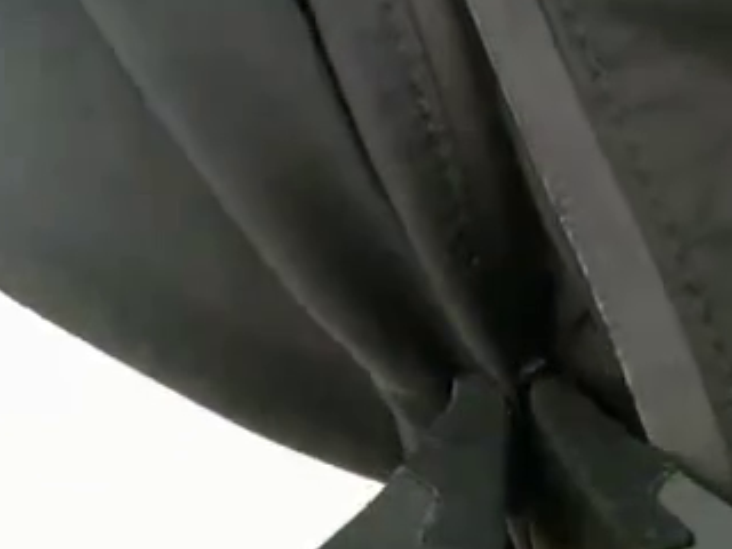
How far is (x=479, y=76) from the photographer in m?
0.103

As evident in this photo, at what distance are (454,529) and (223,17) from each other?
8.5 centimetres

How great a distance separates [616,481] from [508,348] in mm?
39

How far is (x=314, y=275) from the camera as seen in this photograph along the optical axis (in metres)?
0.114

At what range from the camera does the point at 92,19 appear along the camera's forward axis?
12.9 cm

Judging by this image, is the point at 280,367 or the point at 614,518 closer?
the point at 614,518

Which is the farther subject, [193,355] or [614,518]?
[193,355]

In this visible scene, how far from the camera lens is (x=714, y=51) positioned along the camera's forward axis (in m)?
0.097

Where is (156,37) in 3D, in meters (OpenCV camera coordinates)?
(-0.031, -0.036, 0.117)

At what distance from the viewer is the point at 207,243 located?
128mm

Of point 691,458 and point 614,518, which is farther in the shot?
point 691,458

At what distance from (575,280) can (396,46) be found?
4.0 cm

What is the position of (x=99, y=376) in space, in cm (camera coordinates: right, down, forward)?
(-4.4, 1.7, 12.8)

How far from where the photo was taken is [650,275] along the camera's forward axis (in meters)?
0.094

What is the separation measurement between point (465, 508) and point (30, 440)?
0.294 feet

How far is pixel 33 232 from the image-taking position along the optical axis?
0.429 ft

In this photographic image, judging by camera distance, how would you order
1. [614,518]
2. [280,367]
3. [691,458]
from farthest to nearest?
[280,367] → [691,458] → [614,518]

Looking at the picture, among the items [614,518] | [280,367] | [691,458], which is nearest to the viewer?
[614,518]

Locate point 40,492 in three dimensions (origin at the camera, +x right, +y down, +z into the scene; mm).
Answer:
(-53, 36, 128)

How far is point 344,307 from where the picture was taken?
114 millimetres

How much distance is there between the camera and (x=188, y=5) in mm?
115

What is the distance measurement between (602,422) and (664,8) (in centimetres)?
5.7
